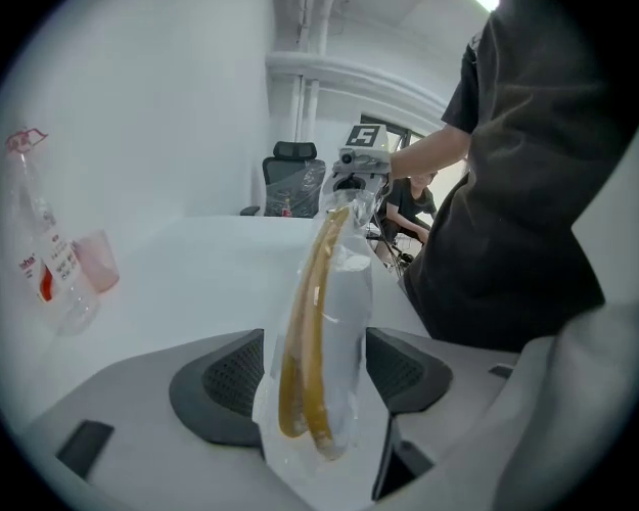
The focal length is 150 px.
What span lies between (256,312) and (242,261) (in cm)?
12.4

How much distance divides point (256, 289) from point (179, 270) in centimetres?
16.2

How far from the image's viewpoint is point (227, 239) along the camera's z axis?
1.093 feet

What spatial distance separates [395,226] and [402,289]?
1.130 metres

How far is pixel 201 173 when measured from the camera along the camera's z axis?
490 millimetres

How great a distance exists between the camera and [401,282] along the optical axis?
0.278 meters

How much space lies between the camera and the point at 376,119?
1718 millimetres

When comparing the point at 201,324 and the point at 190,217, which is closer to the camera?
the point at 201,324

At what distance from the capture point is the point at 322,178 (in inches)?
46.34

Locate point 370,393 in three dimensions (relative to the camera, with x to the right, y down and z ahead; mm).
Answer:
(51, 138, 119)

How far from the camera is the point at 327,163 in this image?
1793 millimetres

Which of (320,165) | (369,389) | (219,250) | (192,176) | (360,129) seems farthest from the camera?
(320,165)

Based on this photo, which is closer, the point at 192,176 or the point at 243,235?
the point at 243,235

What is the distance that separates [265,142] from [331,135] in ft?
2.664

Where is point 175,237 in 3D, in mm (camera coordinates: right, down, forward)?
(-376, -46, 313)

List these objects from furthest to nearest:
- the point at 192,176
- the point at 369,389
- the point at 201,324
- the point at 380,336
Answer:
the point at 192,176
the point at 201,324
the point at 369,389
the point at 380,336

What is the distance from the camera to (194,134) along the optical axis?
37.8 cm

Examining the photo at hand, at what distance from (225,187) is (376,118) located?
2.298 metres

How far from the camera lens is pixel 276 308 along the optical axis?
0.193 meters

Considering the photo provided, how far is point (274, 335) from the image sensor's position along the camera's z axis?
0.524 ft

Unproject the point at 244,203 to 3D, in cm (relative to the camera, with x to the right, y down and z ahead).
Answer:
(-57.6, -40.0, 108.9)

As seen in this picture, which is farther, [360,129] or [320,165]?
[320,165]

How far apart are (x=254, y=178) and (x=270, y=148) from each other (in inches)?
27.43
